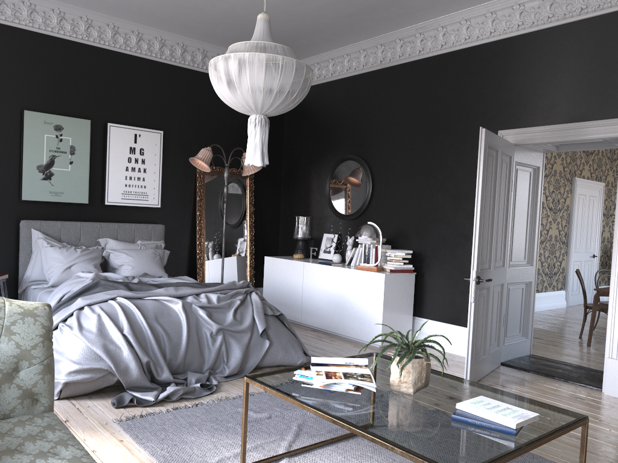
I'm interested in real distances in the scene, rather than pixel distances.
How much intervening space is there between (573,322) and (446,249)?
3845 mm

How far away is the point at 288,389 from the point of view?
2833 millimetres

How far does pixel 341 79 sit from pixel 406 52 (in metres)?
1.23

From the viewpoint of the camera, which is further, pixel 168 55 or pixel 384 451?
pixel 168 55

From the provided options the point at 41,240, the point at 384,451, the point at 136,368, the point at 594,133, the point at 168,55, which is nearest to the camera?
the point at 384,451

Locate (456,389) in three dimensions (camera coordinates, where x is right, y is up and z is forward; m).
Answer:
(0.82, -0.82, 2.98)

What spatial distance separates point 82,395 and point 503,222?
426cm

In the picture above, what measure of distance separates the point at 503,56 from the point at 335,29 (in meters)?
2.18

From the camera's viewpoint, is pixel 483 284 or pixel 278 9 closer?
pixel 483 284

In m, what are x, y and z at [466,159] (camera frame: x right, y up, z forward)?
(1.80, 0.95, 6.11)

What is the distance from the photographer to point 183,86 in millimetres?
7567

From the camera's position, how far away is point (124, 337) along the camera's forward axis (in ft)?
14.1

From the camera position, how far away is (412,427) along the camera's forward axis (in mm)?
2392

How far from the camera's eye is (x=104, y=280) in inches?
196

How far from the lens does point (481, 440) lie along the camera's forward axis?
2287 mm

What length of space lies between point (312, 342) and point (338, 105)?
11.4ft

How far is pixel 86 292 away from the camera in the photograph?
4.91m

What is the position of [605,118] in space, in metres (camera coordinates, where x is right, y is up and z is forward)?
(2.76, 1.15, 4.98)

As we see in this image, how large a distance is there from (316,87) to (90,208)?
3716 millimetres

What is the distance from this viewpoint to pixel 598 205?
36.6ft

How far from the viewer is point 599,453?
358 centimetres

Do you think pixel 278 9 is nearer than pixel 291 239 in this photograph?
Yes

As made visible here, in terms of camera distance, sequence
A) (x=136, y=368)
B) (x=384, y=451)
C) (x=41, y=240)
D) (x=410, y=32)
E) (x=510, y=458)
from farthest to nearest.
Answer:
(x=410, y=32) > (x=41, y=240) > (x=136, y=368) > (x=384, y=451) > (x=510, y=458)
